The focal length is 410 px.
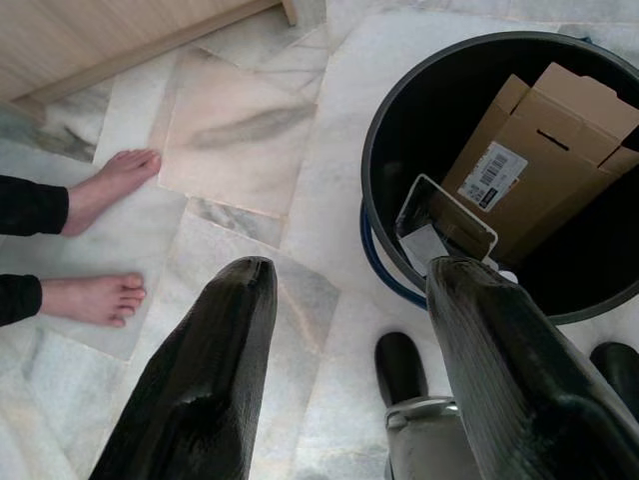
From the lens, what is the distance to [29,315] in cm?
68.6

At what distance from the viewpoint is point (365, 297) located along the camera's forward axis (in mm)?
664

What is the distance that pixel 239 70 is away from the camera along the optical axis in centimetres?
80.2

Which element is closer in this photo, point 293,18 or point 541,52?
point 541,52

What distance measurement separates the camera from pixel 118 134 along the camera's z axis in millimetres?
829

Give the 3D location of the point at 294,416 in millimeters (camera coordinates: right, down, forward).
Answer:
(-41, 283, 642)

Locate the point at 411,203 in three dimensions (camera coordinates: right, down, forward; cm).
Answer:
(14.7, -5.4, 64.8)

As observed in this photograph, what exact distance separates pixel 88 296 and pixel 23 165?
372mm

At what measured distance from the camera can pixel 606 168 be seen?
42.9 centimetres

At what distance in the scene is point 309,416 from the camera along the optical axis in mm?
639

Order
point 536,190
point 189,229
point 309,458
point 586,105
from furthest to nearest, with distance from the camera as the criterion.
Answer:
point 189,229
point 309,458
point 536,190
point 586,105

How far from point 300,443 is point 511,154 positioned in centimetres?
51.8

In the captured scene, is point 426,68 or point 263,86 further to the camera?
point 263,86

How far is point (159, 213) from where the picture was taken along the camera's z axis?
76.9cm

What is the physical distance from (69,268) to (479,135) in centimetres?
76.1

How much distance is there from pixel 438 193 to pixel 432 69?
218 millimetres

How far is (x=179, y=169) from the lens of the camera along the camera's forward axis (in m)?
0.782

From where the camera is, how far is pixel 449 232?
63.3cm

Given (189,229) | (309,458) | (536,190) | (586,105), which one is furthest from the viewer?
(189,229)

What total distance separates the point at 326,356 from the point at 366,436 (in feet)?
0.437

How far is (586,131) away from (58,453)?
921 mm

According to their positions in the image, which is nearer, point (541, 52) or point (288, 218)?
point (541, 52)

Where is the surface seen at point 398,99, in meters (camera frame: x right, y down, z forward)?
(0.081, -0.142, 0.417)
